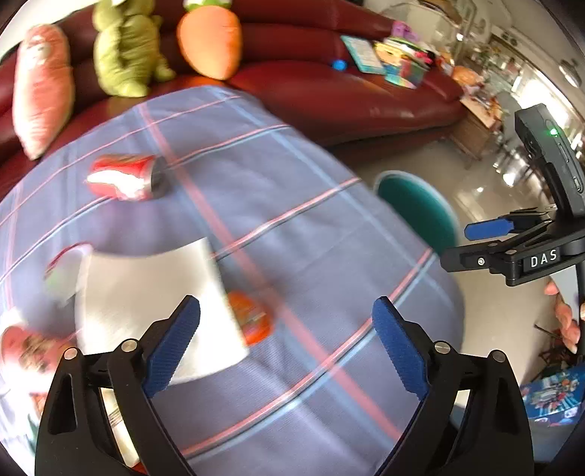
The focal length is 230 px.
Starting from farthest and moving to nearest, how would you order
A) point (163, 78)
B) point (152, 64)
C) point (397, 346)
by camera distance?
point (163, 78) > point (152, 64) > point (397, 346)

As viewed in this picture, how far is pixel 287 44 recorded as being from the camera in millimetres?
814

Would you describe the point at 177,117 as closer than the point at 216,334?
No

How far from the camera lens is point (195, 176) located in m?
0.276

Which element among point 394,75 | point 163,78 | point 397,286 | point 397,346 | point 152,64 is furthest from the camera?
point 394,75

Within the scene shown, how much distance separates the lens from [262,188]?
282 millimetres

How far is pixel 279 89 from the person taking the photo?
622mm

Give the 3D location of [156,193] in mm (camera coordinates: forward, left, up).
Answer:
(245, 166, 55)

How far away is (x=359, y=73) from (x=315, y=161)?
1.051 metres

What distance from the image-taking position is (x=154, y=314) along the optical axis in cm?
15.1

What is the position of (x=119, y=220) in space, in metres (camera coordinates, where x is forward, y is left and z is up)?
(0.221, 0.209, 0.021)

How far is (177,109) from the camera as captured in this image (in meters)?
0.368

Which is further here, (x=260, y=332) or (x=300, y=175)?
(x=300, y=175)

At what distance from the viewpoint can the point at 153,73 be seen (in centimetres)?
51.1

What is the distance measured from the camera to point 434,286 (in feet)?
0.812

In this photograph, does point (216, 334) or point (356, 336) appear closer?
point (216, 334)

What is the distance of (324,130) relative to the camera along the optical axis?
0.620 metres

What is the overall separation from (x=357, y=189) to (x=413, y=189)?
0.857 ft

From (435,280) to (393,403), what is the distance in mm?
160

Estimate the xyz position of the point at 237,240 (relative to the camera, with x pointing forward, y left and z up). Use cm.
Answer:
(23.8, 5.7, -0.3)

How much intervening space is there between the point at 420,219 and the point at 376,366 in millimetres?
436

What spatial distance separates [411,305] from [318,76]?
0.892 meters

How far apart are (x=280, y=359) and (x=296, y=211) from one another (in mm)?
164
